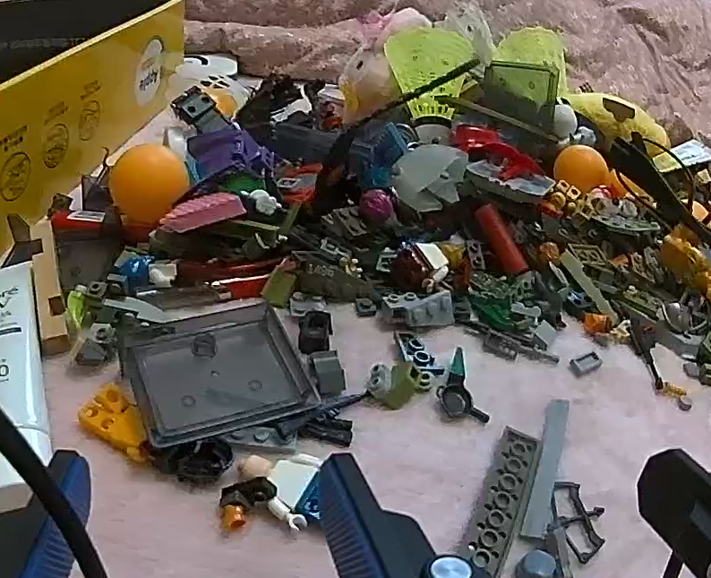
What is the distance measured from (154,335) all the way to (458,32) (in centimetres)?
34.4

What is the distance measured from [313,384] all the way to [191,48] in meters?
0.437

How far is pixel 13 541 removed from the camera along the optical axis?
0.070m

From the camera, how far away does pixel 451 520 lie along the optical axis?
168 mm

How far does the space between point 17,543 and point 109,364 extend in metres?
0.136

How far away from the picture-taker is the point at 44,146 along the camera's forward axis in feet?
0.846

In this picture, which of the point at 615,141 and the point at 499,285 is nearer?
the point at 499,285

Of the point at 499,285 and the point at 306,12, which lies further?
the point at 306,12

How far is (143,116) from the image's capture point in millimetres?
390

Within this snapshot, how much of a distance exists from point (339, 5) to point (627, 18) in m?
0.328

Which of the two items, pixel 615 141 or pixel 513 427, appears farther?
pixel 615 141

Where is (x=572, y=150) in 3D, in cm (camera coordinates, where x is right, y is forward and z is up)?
(15.0, 34.1, 9.1)

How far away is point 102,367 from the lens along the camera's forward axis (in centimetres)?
19.6

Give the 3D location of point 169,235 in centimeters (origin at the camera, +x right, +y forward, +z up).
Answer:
(-8.3, 23.8, 2.5)

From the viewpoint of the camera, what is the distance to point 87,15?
41.5 centimetres

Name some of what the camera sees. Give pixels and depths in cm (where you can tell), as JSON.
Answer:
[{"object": "white sunscreen tube", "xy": [4, 371], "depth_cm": 16.7}, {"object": "dark clear lid", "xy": [211, 378]}]

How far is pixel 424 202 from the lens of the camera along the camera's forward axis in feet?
0.888

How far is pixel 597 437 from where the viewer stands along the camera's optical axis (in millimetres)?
202
